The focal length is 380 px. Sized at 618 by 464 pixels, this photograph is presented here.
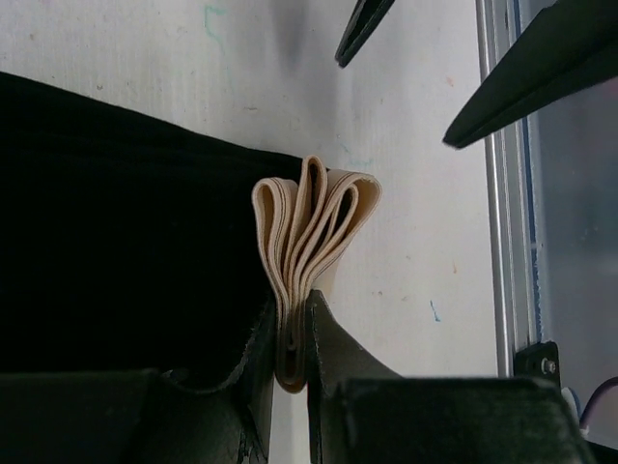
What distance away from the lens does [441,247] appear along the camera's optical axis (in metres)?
0.244

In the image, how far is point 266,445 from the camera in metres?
0.101

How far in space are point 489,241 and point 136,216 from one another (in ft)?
0.836

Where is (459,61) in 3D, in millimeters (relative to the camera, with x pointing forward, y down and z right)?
(275, -128, 106)

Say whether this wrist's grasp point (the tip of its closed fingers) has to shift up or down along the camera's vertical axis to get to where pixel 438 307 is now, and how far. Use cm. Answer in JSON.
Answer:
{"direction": "down", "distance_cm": 2.2}

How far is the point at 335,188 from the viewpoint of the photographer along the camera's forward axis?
130mm

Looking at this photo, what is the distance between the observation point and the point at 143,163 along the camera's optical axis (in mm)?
123

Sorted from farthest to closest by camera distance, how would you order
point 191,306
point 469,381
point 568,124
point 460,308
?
point 568,124 > point 460,308 > point 191,306 > point 469,381

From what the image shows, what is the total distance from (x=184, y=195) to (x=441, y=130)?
7.39 inches

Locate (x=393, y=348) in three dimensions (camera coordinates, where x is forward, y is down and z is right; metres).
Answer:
(0.206, 0.062, 0.043)

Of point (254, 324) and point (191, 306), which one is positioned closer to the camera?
point (254, 324)

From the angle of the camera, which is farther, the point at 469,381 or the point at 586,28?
the point at 586,28

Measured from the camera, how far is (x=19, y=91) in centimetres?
10.4

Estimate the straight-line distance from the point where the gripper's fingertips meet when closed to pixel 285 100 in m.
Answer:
0.087

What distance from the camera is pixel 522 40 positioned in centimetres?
13.5

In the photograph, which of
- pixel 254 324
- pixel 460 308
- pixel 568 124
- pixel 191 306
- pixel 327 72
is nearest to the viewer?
pixel 254 324

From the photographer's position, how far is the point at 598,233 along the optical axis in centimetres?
46.3

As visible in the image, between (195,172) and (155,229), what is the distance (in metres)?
0.025

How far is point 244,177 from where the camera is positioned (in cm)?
14.7

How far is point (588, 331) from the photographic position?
16.48 inches

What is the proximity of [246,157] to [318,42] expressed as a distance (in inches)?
3.03

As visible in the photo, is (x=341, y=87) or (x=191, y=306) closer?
(x=191, y=306)

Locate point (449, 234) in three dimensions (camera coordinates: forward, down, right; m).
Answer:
(0.251, 0.000, 0.090)

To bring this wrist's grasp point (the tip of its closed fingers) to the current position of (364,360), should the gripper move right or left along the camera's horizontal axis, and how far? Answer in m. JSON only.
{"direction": "right", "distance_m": 0.019}

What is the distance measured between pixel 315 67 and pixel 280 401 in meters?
0.153

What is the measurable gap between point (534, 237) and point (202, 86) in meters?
0.311

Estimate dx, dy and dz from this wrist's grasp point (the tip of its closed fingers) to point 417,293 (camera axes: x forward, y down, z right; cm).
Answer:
(7.5, 1.0, 6.9)
